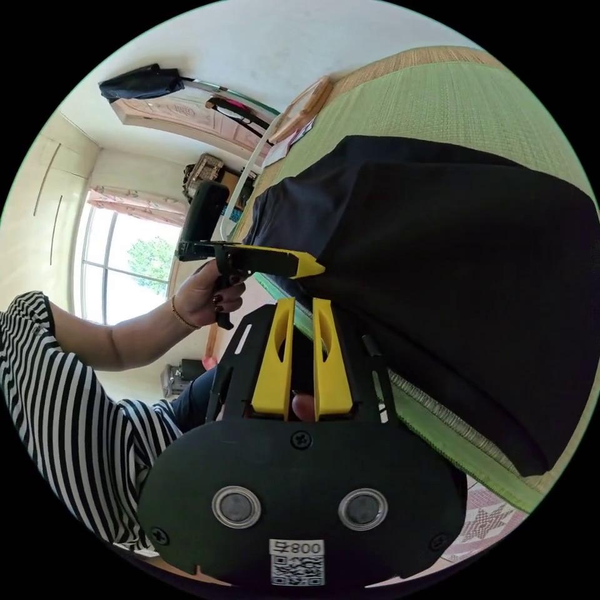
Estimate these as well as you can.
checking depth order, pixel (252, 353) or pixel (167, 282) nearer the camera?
pixel (252, 353)
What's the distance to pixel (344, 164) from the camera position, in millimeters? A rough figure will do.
~266 mm
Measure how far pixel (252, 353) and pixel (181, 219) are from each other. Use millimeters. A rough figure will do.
~3315 mm
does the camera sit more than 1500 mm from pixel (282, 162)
no
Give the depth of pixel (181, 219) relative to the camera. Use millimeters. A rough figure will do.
~2318 mm
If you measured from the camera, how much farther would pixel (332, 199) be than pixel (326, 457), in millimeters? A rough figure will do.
~238 mm
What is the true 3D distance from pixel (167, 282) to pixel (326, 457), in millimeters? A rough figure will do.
~3783 mm
